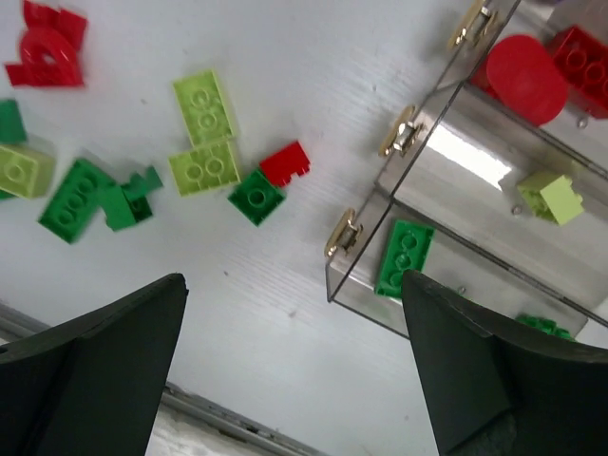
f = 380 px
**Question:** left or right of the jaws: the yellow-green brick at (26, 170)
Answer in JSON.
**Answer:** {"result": "left"}

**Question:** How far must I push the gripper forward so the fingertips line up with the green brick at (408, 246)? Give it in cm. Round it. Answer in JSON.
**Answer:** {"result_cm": 10}

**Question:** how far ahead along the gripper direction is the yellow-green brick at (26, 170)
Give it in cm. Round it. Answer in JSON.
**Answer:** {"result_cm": 13}

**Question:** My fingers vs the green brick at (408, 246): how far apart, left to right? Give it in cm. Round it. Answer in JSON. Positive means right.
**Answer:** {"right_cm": 9}

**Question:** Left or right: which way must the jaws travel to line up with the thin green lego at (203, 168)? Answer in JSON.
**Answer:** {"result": "left"}

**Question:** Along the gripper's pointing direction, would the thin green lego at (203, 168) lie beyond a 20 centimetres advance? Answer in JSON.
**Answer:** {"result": false}

